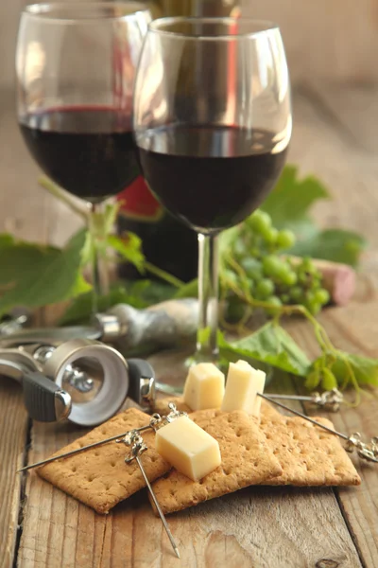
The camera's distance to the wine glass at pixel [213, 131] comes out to 64 centimetres.
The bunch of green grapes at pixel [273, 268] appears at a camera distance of 76 centimetres.
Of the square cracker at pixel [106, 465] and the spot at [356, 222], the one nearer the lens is the square cracker at pixel [106, 465].
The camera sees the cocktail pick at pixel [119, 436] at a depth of 59 centimetres.
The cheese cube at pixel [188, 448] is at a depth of 55 centimetres.
